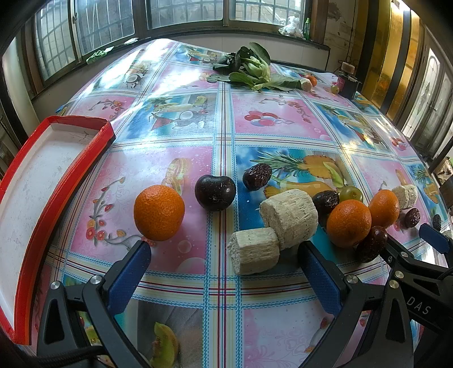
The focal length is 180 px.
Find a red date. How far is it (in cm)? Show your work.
Pixel: (257, 176)
Opposite edges: (251, 166), (263, 186)
Size in pixels = sqrt((263 - 251)**2 + (186 - 166)**2) = 23 px
True size ~ 1.8 cm
Distance from the camera = focal length * true size / size in pixels = 180 * 1.8 / 23 = 14.1 cm
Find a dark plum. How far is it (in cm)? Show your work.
Pixel: (215, 192)
Opposite edges: (194, 192), (235, 194)
Size in pixels = sqrt((235 - 194)**2 + (194 - 192)**2) = 41 px
True size ~ 2.9 cm
Distance from the camera = focal length * true size / size in pixels = 180 * 2.9 / 41 = 12.7 cm
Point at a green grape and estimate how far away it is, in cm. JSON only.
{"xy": [351, 194], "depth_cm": 11.4}
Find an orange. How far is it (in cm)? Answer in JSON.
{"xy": [158, 216], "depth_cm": 9.5}
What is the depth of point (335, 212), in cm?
10.3
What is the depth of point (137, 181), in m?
0.148
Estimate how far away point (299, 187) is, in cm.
14.5
